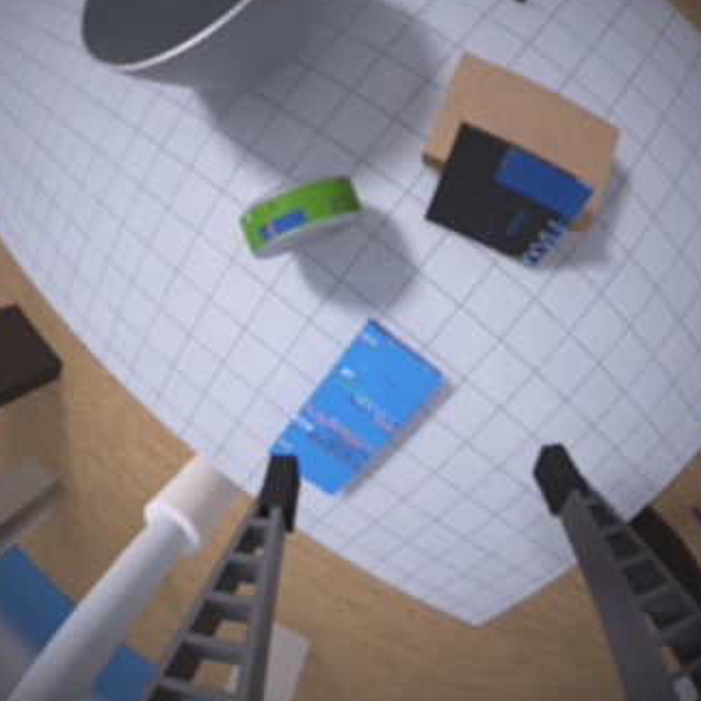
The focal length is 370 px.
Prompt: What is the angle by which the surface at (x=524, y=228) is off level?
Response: Approx. 47 deg

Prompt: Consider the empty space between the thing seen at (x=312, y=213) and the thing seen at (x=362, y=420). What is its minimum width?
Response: Approx. 7.3 centimetres

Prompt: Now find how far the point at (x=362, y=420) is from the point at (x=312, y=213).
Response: Approx. 17.7 centimetres

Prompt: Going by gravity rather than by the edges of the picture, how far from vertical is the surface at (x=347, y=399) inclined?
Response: Approx. 90 deg

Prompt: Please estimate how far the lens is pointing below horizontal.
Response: Approx. 70 deg

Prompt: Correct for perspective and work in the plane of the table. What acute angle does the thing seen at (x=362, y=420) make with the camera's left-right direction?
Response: Approx. 54 deg

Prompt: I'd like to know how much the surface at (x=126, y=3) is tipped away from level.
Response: Approx. 81 deg

